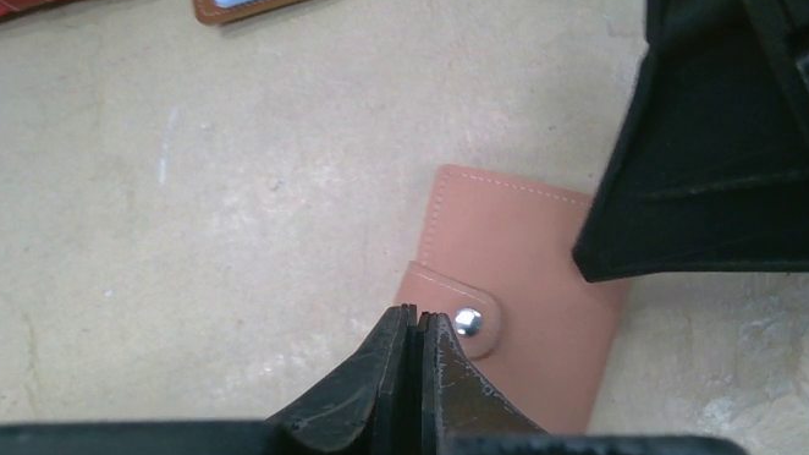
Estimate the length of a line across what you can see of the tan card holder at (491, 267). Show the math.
Physical size ≈ 7.5 cm
Opposite edges: (410, 265), (617, 328)
Apparent size = √((617 - 410)² + (328 - 265)²) = 216 px
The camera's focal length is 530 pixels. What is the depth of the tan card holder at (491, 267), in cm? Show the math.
Depth = focal length · physical size / apparent size = 530 · 7.5 / 216 = 18.4 cm
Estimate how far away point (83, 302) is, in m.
0.231
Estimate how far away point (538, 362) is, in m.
0.175
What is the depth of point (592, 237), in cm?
16.1
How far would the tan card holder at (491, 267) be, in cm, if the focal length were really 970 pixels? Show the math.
Depth = focal length · physical size / apparent size = 970 · 7.5 / 216 = 33.7 cm
